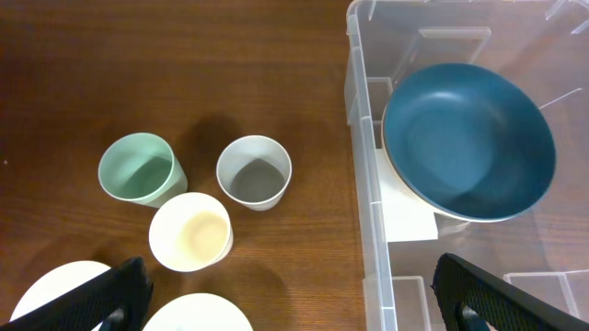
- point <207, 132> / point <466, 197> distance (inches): 13.8
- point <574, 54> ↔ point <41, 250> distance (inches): 26.8
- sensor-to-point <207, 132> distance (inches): 16.5
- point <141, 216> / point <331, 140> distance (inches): 10.6
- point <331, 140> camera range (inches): 16.5
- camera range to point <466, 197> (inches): 14.6
